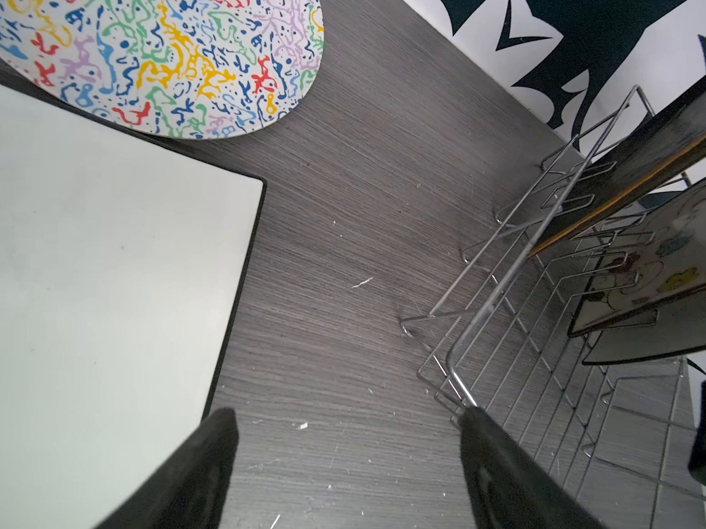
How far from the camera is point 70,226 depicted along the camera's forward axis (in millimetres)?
180

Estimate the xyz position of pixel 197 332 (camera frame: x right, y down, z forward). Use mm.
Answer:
(-106, 43, 205)

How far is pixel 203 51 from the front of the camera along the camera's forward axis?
0.751 feet

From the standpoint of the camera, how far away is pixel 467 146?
0.376 meters

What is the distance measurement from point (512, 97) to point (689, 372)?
1.977ft

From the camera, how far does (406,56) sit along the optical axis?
1.147ft

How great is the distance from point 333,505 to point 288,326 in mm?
128

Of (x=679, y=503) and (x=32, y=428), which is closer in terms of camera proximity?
(x=32, y=428)

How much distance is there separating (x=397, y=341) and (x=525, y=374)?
0.178 m

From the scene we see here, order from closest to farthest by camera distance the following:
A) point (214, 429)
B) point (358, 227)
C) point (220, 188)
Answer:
1. point (214, 429)
2. point (220, 188)
3. point (358, 227)

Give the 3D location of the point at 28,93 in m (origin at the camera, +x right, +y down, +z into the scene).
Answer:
(-0.201, -0.099, 0.179)

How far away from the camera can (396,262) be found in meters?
0.296

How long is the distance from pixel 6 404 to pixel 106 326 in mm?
53

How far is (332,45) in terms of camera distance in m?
0.299

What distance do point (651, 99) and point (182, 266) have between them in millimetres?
649

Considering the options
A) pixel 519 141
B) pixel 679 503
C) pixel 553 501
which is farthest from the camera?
pixel 679 503

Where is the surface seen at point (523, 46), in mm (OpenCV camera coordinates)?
(236, -285, 421)

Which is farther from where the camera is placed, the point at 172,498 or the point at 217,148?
the point at 217,148

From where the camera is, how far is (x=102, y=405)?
0.576 ft

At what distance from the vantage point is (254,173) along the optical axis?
0.241m

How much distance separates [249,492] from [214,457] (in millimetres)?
159

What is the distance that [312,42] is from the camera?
27.3 cm
